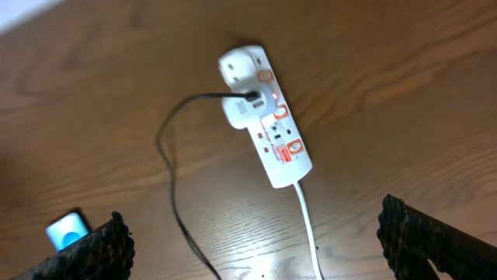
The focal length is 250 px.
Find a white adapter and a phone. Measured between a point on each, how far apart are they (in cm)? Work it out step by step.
White adapter: pixel (261, 115), depth ≈ 32.9 cm
Phone: pixel (67, 229), depth ≈ 43.5 cm
Difference in the image plane ≈ 38.1 cm
Depth difference = 43.5 - 32.9 = 10.6 cm
Total distance = √(difference in the image plane² + depth difference²) = √(38.1² + 10.6²) = 39.5 cm
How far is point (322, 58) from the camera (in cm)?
37.0
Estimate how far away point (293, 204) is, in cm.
39.0
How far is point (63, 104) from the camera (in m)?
0.428
